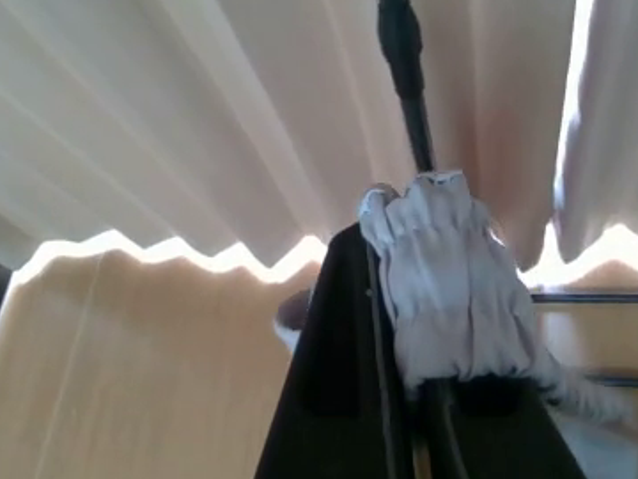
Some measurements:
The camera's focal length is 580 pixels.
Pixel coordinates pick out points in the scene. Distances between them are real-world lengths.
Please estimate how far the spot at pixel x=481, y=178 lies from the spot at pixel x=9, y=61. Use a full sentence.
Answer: Measured point to point, the spot at pixel x=481, y=178 and the spot at pixel x=9, y=61 are 75.9 cm apart.
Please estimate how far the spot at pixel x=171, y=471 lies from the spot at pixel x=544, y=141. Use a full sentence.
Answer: Measured point to point, the spot at pixel x=171, y=471 and the spot at pixel x=544, y=141 are 101.3 cm apart.
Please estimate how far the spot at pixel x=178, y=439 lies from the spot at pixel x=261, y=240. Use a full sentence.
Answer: Measured point to point, the spot at pixel x=178, y=439 and the spot at pixel x=261, y=240 are 48.0 cm apart.
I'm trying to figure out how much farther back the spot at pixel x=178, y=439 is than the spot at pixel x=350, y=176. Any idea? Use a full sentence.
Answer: The spot at pixel x=178, y=439 sits deeper in the scene than the spot at pixel x=350, y=176, by 24.1 cm.
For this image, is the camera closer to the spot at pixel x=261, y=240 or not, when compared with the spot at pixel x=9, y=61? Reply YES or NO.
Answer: NO.
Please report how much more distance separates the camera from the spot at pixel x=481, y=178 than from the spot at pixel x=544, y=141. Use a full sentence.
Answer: Along the optical axis, the spot at pixel x=481, y=178 is offset behind the spot at pixel x=544, y=141 by 17.1 cm.
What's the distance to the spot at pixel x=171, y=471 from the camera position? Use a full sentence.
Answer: The image puts the spot at pixel x=171, y=471 at a depth of 126.6 cm.
